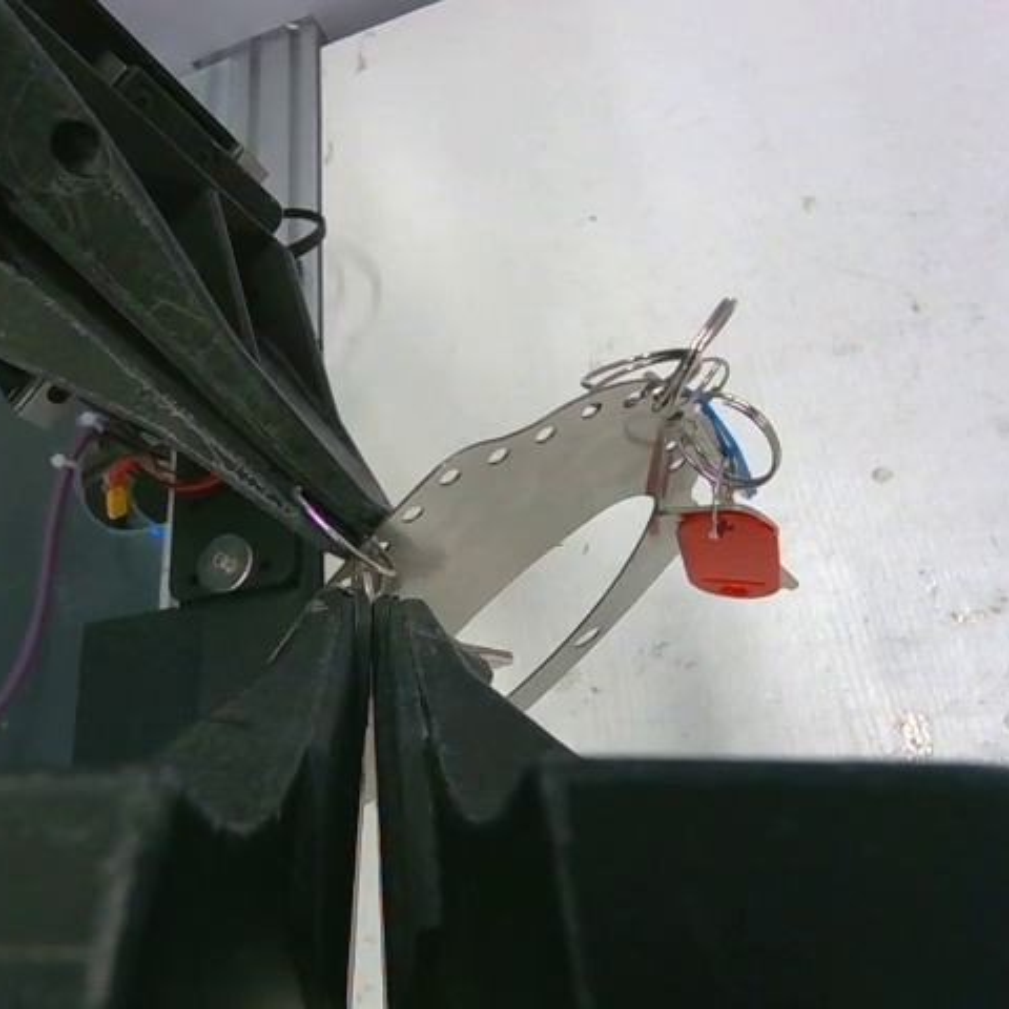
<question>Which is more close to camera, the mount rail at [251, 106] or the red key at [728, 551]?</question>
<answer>the red key</answer>
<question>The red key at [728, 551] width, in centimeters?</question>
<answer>~2 centimeters</answer>
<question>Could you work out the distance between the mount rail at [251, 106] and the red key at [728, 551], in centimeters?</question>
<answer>~49 centimeters</answer>
